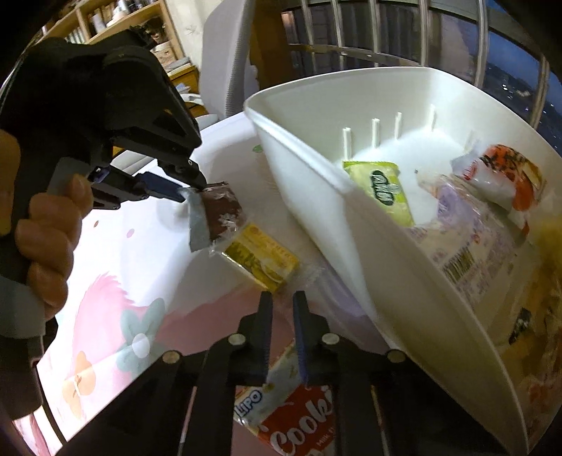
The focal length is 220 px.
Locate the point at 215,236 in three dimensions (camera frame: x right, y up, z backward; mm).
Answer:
(-49, 4, -154)

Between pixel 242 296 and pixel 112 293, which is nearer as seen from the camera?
pixel 242 296

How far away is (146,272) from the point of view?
16.9cm

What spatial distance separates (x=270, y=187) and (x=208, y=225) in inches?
2.74

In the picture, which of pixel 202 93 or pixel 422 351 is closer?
pixel 422 351

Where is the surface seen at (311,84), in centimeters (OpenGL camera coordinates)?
(2.1, 11.2, -12.2)

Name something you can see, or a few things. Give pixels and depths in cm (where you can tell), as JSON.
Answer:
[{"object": "cookie pack", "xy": [299, 417], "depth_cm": 8.2}, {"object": "basket", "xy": [309, 147]}, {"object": "brown snack packet", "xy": [221, 207], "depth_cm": 16.5}, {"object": "green wrapper", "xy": [386, 189], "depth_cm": 14.3}]

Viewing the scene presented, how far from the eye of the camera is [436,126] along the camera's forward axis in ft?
0.634

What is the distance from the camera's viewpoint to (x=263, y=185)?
196 millimetres

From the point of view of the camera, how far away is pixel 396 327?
80 mm

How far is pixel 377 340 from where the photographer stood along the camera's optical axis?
0.362ft

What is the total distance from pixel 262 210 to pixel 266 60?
65.6 centimetres

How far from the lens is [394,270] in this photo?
0.190 ft

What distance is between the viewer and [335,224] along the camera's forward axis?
0.085 m

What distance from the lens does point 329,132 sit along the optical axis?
15.9 cm

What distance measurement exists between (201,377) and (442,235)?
0.410 feet

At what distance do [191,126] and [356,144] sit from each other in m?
0.146

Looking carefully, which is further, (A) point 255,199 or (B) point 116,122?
(A) point 255,199
